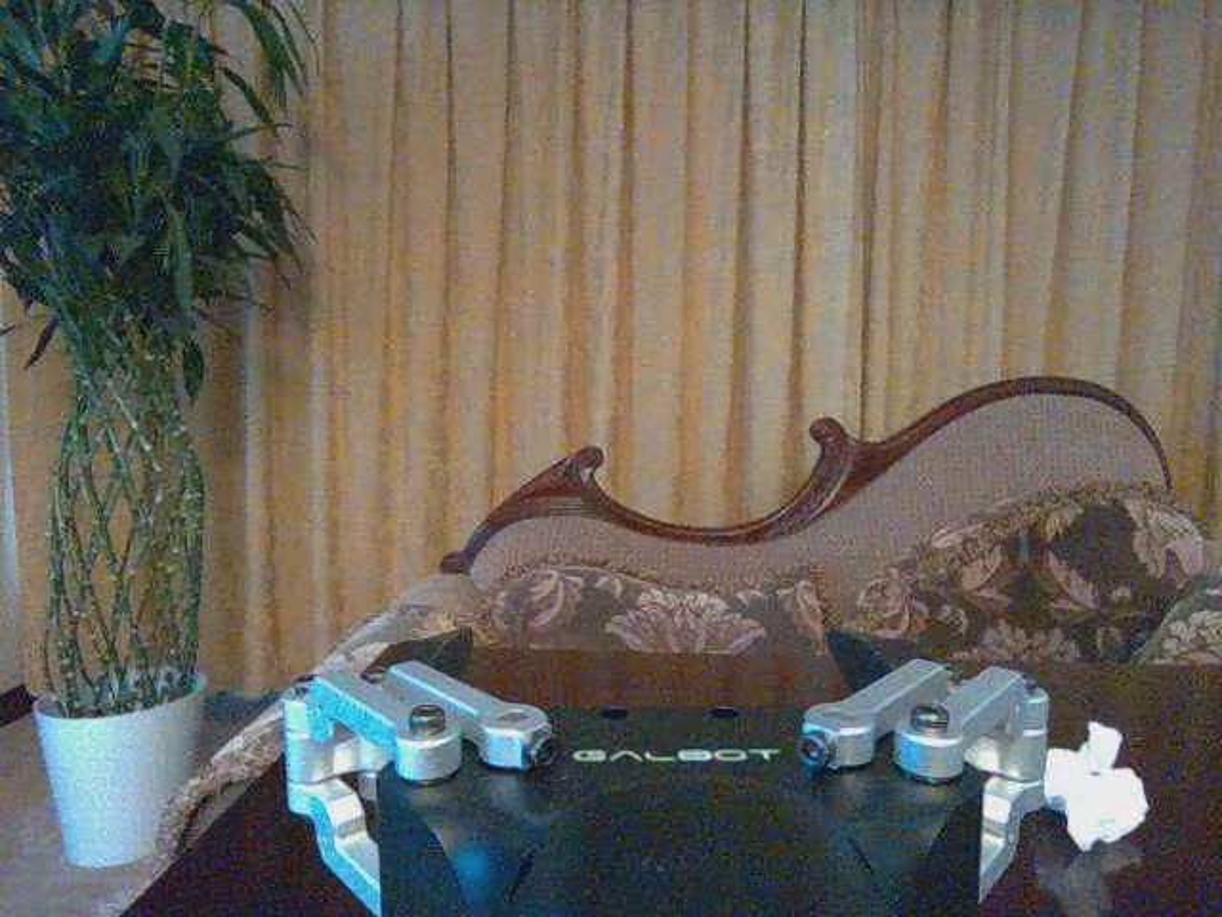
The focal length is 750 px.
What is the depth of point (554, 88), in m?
2.206
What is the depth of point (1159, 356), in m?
2.251
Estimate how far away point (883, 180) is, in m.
2.215
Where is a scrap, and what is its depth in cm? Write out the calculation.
Position in the image: (1093, 784)
Endpoints: (1076, 751), (1115, 838)
Span in the image = √((1115 − 1076)² + (838 − 751)²) = 95 px
True span ≈ 4.2 cm
Depth = focal length × true span ÷ span in the image = 750 × 4.2 ÷ 95 = 33.2 cm
